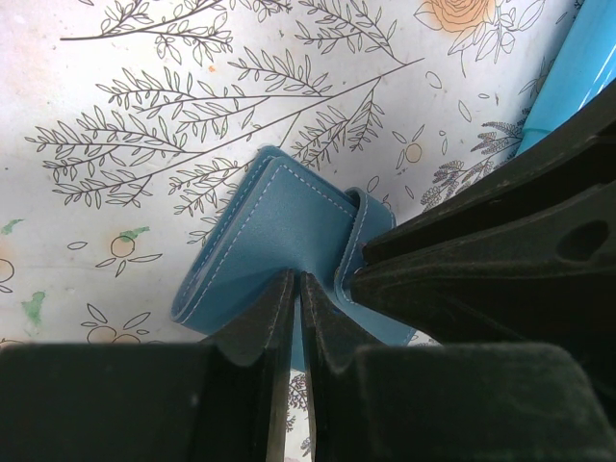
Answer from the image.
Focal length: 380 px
Measured in 3D, the distance from the spot at pixel column 495, row 119 to the spot at pixel column 281, row 229 is 131 millimeters.
In this photo, of the spot at pixel column 178, row 22 and the spot at pixel column 497, row 413, the more distant one is the spot at pixel column 178, row 22.
Along the camera's viewing axis, the spot at pixel column 435, row 164 is 184 millimeters out.
The range from the camera to the spot at pixel column 281, row 229 is 144 millimeters.
